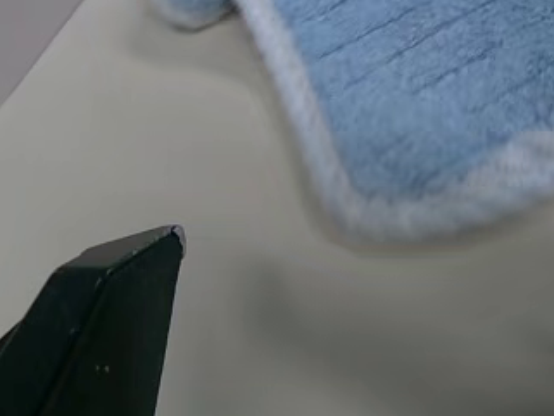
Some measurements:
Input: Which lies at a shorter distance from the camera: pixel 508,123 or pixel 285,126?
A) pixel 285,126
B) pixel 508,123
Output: B
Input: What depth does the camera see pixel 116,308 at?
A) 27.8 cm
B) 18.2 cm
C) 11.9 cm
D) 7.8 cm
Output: D
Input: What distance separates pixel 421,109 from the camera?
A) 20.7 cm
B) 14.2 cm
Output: B
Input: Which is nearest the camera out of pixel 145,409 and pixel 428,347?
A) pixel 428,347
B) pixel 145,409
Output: B
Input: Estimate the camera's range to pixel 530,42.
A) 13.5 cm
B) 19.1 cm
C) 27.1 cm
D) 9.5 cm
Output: A
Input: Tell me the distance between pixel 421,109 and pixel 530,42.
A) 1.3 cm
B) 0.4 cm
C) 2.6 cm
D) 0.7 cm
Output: C
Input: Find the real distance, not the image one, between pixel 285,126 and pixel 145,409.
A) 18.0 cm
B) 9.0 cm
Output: B
